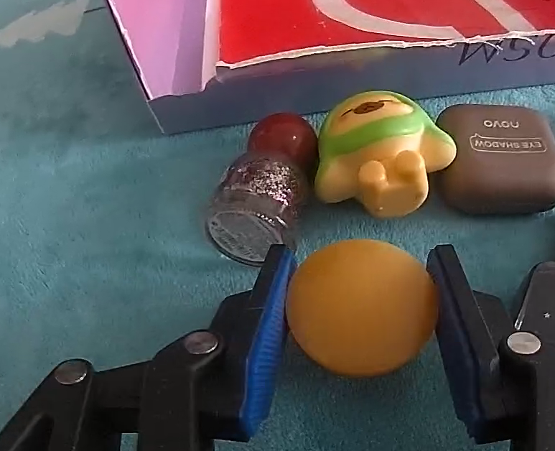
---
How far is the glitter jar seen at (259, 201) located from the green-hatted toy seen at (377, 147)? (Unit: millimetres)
around 38 millimeters

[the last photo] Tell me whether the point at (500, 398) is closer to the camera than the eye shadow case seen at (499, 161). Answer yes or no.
yes

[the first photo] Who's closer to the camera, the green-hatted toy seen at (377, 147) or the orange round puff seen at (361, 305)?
the orange round puff

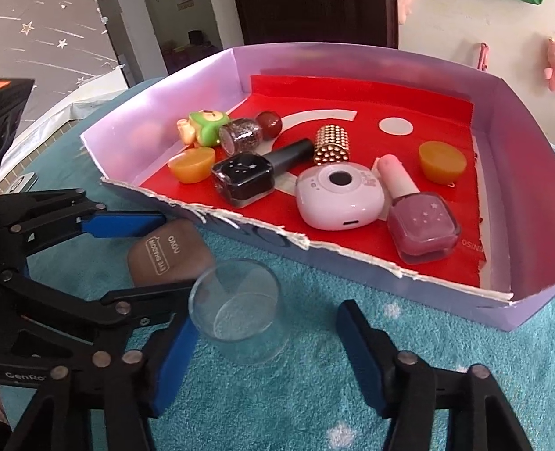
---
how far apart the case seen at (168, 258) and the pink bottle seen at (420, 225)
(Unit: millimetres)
around 130 millimeters

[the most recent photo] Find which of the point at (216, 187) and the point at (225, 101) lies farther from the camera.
the point at (225, 101)

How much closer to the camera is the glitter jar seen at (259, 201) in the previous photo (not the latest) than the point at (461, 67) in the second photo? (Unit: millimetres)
46 millimeters

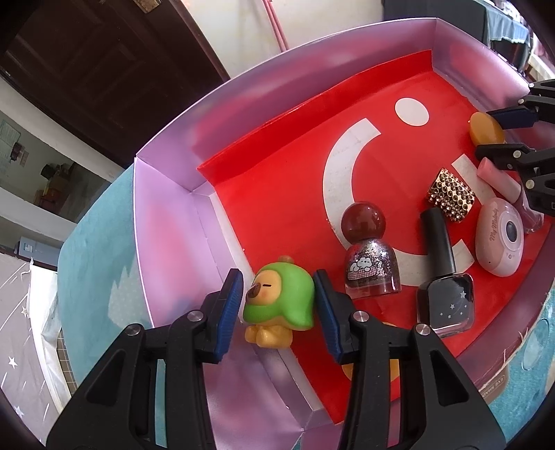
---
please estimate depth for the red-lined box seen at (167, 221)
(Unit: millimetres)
around 122 millimeters

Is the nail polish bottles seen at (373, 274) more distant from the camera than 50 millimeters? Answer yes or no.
yes

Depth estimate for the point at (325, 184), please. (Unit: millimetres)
around 140 millimeters

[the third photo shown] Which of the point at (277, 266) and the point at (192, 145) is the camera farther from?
the point at (192, 145)

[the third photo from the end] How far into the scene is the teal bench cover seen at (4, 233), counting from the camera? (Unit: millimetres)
around 159 millimeters

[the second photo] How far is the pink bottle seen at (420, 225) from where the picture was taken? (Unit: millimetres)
around 119 millimeters

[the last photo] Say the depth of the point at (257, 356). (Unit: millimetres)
around 117 millimeters

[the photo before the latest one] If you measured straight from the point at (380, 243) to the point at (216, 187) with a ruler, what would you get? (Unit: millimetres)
around 111 millimeters

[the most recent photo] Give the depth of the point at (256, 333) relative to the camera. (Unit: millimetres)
around 90 millimeters

